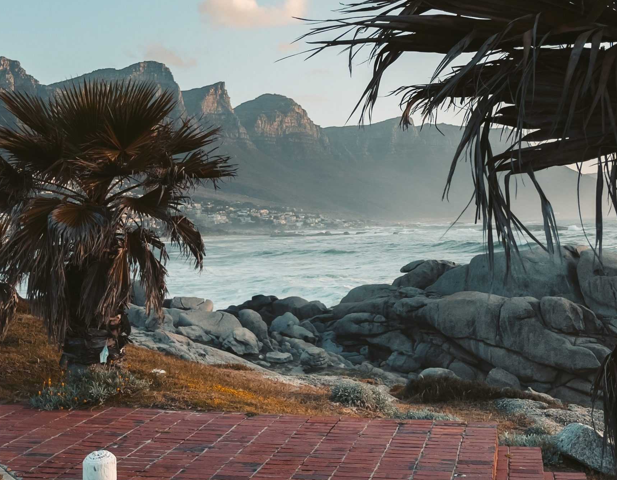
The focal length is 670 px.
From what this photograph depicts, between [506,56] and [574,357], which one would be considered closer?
[506,56]

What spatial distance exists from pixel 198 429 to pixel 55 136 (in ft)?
11.2

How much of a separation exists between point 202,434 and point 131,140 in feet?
10.6

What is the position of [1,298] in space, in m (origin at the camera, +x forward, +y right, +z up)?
(9.57, -4.38, -0.83)

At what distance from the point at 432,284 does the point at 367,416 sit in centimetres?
1635

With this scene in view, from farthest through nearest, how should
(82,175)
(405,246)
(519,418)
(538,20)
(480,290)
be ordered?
(405,246) > (480,290) > (519,418) > (82,175) > (538,20)

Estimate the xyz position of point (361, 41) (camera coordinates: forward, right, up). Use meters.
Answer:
(2.44, 0.19, 0.72)

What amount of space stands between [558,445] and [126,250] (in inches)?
208

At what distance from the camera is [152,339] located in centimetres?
1711

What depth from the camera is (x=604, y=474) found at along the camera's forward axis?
7.01m

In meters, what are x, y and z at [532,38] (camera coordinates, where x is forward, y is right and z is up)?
(2.20, 0.73, 0.66)

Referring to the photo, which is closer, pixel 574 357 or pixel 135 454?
pixel 135 454

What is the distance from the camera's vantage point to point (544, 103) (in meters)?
2.35

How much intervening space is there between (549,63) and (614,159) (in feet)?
1.35

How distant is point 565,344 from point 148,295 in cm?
1277

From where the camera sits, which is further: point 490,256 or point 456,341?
point 456,341

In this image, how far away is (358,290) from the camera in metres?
25.5

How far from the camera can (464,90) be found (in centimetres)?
250

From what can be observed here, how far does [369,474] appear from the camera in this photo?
5.06m

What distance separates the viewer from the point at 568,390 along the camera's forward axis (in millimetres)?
16708

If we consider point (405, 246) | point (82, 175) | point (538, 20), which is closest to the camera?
point (538, 20)

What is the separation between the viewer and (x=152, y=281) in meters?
7.67

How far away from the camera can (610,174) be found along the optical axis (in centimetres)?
240
